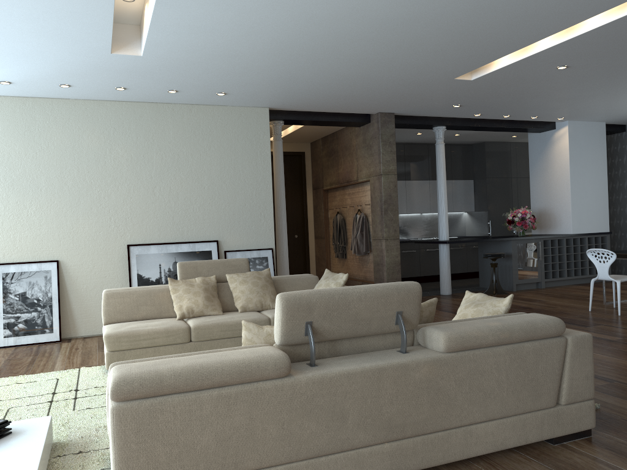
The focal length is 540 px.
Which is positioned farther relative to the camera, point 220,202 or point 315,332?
point 220,202

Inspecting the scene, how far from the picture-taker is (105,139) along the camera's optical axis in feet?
22.8

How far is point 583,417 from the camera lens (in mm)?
3027

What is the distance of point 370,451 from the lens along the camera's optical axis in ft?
8.32

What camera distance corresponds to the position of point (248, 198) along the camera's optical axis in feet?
25.0

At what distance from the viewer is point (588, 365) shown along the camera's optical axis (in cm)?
304

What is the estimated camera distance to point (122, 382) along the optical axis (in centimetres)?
214

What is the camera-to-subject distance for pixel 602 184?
1014 cm

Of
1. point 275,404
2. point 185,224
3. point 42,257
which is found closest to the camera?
point 275,404

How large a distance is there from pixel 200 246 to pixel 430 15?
4250mm

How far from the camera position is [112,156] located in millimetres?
6975

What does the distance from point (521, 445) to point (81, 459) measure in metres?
2.43

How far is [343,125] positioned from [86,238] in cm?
430

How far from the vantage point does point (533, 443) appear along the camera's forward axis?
300 centimetres

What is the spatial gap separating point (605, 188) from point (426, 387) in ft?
29.9

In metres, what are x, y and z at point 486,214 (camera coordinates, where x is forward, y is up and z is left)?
(12.00, 0.45, -3.82)

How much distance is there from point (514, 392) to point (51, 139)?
6116 millimetres

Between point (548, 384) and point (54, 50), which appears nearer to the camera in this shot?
point (548, 384)

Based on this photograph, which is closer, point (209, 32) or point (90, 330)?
point (209, 32)

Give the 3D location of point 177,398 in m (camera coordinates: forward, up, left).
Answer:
(2.22, -0.67, 0.56)

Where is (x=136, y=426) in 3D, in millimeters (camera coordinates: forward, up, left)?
(2153, -759, 703)

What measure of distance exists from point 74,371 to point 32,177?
9.31 ft

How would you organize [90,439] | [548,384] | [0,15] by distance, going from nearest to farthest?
1. [548,384]
2. [90,439]
3. [0,15]
